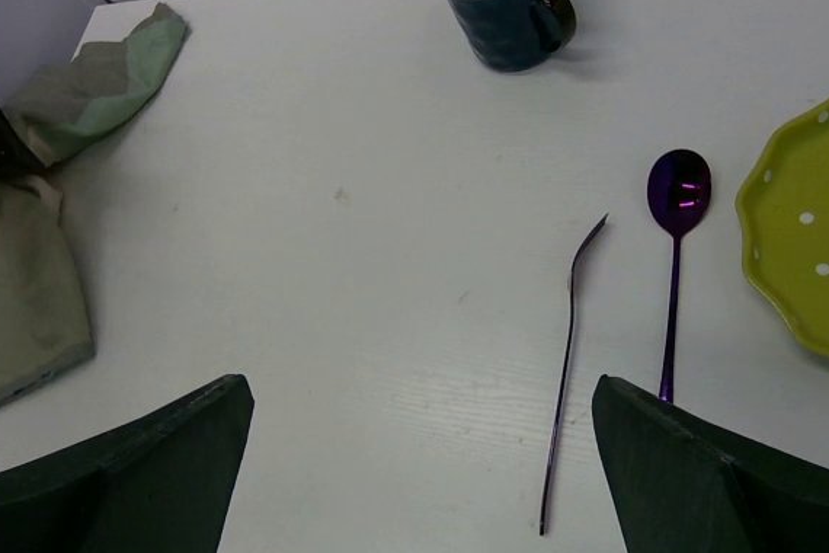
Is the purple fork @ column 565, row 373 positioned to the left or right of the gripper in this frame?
I'm going with right.
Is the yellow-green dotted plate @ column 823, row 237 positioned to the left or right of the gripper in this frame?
I'm going with right.
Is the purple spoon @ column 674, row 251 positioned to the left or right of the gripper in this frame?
I'm going with right.
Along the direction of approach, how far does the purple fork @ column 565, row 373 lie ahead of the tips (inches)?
Looks like 5.2 in.
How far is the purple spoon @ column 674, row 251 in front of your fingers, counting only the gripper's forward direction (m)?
Approximately 0.192 m.
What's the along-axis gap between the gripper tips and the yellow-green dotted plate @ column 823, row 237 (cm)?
That'd be 17.3 cm.
